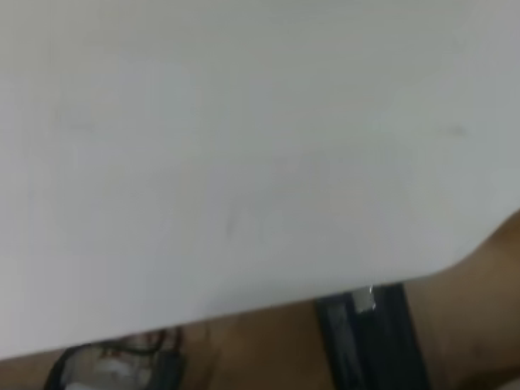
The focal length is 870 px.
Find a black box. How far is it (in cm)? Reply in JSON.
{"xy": [369, 369], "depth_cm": 129.2}
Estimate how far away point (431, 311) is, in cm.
132.0
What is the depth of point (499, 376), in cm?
131.2
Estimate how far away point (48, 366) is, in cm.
128.3
